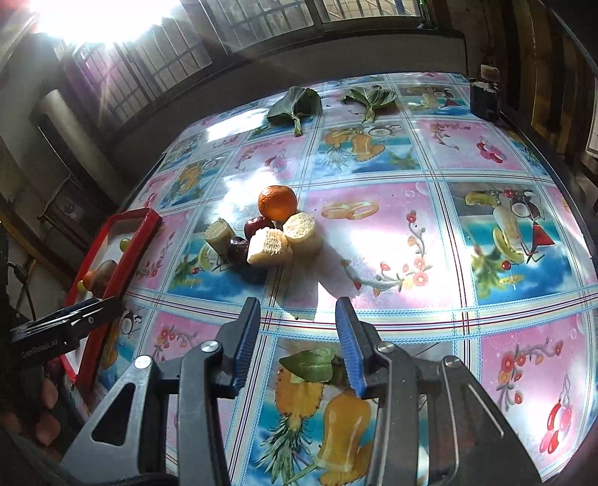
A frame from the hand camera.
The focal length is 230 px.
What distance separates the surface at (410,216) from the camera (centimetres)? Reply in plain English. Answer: I'd say 18.1 cm.
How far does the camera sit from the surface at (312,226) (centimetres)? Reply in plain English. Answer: Looks like 17.3 cm.
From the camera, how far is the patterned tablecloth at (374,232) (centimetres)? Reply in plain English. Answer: About 18.5 cm.
